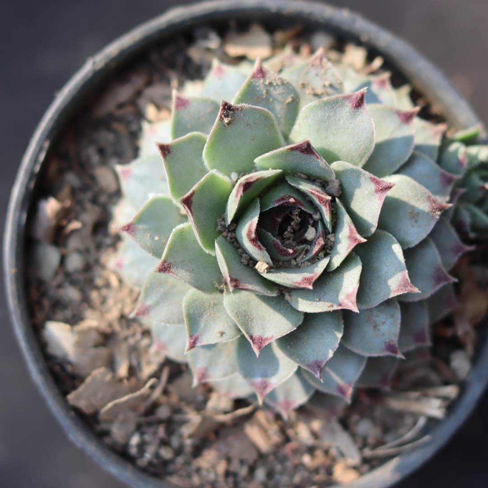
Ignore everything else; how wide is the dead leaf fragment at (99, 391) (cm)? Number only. 0.7
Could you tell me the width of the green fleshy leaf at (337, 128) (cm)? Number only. 1.3
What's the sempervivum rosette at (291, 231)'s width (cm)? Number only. 5.7
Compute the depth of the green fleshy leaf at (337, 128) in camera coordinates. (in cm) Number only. 10.9
